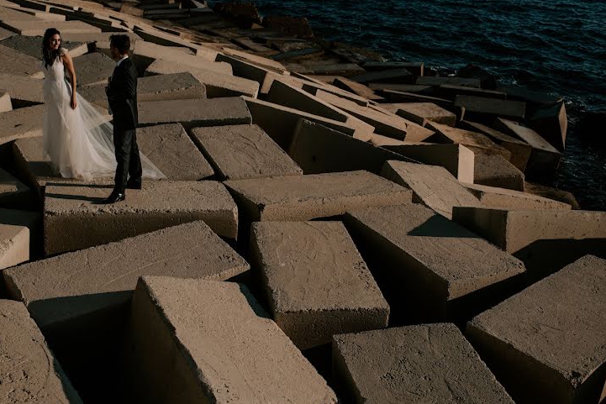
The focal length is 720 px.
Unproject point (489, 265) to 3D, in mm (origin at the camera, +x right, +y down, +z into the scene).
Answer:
(1247, 427, 4851)

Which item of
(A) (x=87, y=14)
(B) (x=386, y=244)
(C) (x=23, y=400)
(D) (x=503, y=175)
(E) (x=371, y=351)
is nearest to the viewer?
(C) (x=23, y=400)

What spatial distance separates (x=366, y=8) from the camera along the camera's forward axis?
21122 mm

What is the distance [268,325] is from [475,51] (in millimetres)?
15388

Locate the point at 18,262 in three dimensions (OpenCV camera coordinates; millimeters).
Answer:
(-1924, 410, 4904)

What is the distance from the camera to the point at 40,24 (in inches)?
382

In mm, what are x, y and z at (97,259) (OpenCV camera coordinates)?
(-1299, 366, 4570)

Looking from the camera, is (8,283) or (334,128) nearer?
(8,283)

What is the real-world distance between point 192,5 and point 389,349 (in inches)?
634

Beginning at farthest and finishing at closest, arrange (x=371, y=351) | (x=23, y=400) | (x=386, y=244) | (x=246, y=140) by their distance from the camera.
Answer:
(x=246, y=140) → (x=386, y=244) → (x=371, y=351) → (x=23, y=400)

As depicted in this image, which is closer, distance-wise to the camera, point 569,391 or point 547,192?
point 569,391

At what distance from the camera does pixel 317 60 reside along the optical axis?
51.6 feet

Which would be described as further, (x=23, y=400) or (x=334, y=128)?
(x=334, y=128)

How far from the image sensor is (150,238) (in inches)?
189

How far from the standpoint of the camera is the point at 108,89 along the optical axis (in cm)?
508

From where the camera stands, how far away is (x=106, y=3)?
746 inches

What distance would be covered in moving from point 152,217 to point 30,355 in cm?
160

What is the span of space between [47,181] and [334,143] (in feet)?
8.89

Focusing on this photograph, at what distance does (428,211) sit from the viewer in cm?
555

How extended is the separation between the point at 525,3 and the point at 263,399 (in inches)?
841

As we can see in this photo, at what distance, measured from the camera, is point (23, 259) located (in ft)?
16.3

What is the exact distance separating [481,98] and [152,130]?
806 centimetres

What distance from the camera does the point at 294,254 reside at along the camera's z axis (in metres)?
4.77
